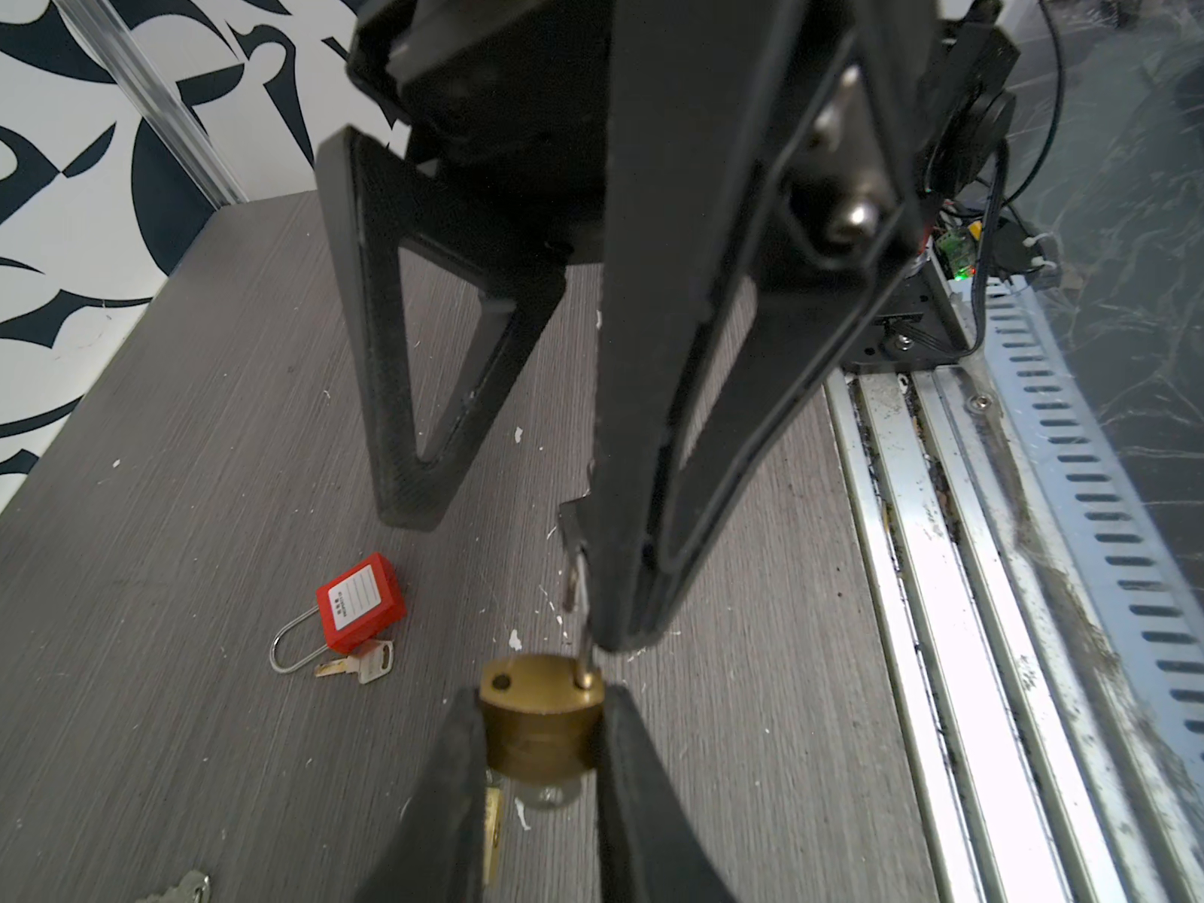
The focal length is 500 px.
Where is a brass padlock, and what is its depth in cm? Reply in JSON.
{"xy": [542, 716], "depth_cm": 8.2}
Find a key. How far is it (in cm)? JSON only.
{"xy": [372, 660], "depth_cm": 30.8}
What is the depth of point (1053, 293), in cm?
32.9
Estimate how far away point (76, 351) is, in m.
0.577
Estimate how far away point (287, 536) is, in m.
0.378
